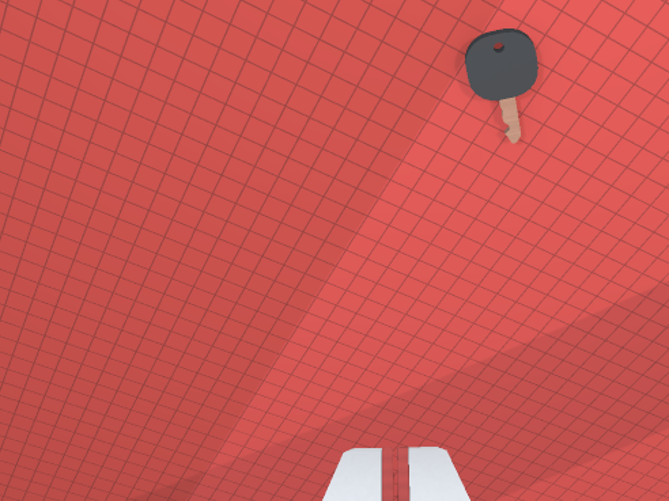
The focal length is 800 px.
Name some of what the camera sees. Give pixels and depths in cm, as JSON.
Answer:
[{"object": "key", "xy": [502, 71], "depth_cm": 29.7}]

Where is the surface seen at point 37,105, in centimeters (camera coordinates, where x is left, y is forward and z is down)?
(11.5, 32.4, -5.7)

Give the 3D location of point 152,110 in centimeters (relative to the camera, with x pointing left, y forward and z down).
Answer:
(7.1, 32.2, -5.5)

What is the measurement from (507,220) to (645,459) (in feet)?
0.61

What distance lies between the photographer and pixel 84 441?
44.6 centimetres

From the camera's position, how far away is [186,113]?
1.056ft

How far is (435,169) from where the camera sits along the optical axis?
12.96 inches

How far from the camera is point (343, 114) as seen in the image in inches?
12.49

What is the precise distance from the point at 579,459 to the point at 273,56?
279 mm

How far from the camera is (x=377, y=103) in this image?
0.31 m

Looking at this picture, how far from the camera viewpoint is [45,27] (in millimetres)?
305

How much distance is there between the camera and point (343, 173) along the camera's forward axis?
33.4 centimetres

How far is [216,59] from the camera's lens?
307mm
